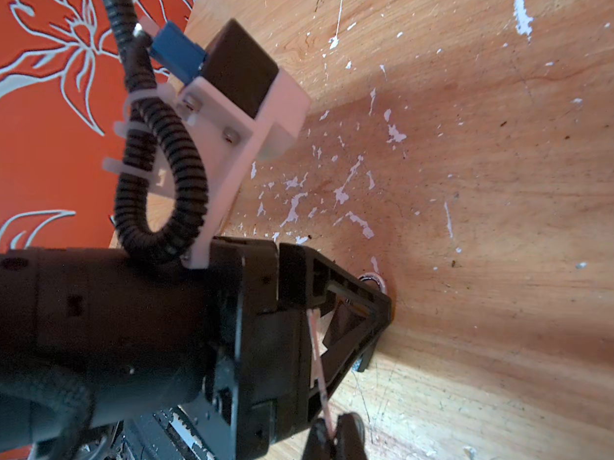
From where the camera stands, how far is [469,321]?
5.97 inches

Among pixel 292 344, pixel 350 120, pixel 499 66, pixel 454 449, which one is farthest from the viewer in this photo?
pixel 350 120

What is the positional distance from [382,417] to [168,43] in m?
0.19

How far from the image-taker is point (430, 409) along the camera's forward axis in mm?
152

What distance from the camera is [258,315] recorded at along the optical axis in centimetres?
10.9

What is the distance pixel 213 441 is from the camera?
0.372ft

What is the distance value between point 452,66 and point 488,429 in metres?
0.19

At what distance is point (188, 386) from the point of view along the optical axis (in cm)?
12.0

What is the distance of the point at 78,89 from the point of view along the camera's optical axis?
71.8cm

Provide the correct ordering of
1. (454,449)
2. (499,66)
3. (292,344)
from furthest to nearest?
(499,66) → (454,449) → (292,344)

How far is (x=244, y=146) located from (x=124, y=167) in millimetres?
44

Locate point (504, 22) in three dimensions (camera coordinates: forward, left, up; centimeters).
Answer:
(18.9, -11.6, 11.4)

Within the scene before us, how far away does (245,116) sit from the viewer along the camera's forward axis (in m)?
0.13

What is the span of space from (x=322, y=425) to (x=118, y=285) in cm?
7.8

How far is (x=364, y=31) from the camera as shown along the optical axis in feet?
0.94

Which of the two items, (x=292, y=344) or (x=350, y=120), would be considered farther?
(x=350, y=120)

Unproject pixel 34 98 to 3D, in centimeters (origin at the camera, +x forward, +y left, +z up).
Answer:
(67.6, 50.7, 23.0)

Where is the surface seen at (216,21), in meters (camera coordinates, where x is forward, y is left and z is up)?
(0.630, 0.160, 0.352)

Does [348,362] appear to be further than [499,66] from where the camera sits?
No

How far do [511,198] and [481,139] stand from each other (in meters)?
0.04

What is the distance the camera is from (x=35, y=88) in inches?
26.62

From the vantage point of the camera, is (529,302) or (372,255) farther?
(372,255)

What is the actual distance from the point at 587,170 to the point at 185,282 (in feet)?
0.56
